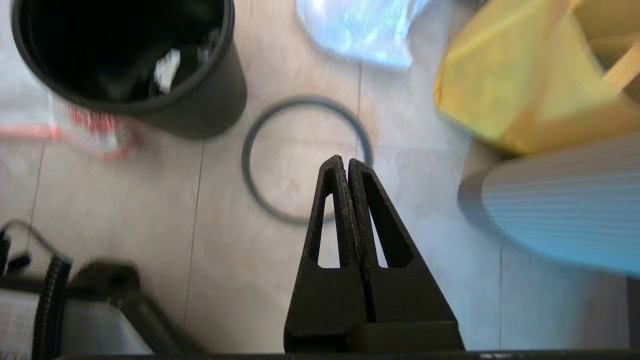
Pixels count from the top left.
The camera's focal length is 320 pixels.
Q1. What's the z-distance of pixel (562, 149) from the camera? Answer in mm. Just the number.
A1. 440

Q2. Estimate how far from the lens pixel (552, 22) is. Answer in mm. Just the number.
A2. 391

Q3. Find the depth of pixel (190, 146). Answer in mm. Just the number.
A3. 629

Q4. Between pixel (113, 313) and pixel (191, 30), what's closest to the camera?
A4. pixel (113, 313)

